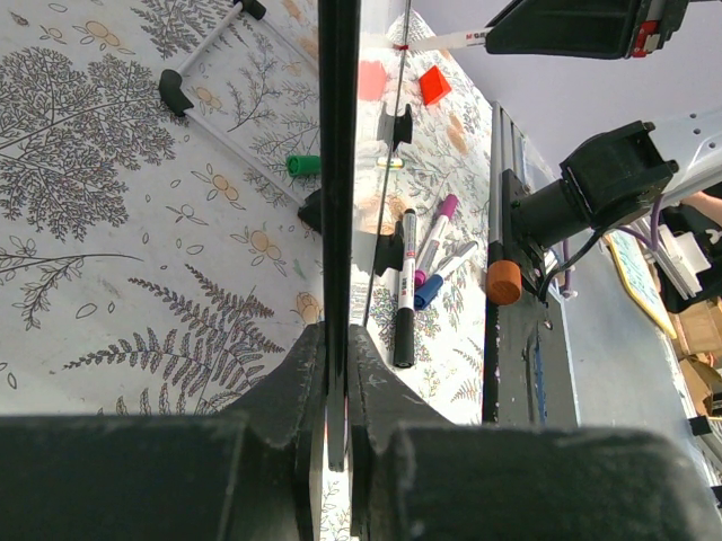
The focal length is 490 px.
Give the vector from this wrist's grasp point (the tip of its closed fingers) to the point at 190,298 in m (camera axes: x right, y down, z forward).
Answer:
(-0.066, -0.008, 0.058)

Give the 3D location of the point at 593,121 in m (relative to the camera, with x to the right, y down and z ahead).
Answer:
(0.376, -0.242, 0.796)

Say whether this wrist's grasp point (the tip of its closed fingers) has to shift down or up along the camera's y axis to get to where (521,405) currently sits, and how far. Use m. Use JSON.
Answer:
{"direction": "down", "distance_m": 0.086}

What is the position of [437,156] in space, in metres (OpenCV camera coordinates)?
(0.076, -0.116, 0.495)

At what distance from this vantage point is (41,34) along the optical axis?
21.1 cm

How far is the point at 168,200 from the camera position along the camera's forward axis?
222 mm

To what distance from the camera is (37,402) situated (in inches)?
5.80

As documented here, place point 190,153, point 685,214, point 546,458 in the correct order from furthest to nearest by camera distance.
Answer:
point 685,214, point 190,153, point 546,458

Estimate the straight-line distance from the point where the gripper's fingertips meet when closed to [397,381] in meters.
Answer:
0.053

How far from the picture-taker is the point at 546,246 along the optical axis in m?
0.555

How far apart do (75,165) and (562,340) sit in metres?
0.467

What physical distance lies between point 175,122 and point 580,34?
9.58 inches

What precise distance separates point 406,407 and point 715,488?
798 mm

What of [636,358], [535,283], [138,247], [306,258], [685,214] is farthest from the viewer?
[685,214]

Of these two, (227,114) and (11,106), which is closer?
(11,106)

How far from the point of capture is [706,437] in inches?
29.37

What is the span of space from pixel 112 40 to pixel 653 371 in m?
0.805

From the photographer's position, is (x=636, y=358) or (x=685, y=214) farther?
(x=685, y=214)

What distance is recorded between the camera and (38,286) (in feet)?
0.535

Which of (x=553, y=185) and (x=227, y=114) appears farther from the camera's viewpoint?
(x=553, y=185)

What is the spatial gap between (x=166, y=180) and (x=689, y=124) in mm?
480

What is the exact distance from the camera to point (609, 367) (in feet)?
1.936

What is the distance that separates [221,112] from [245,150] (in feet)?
0.086

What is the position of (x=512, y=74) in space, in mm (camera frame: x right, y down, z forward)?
(234, -303, 761)

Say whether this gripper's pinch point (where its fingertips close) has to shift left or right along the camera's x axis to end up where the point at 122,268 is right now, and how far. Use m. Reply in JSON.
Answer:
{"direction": "left", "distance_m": 0.087}

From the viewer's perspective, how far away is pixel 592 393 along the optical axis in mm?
507

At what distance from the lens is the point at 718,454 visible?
75.8 cm
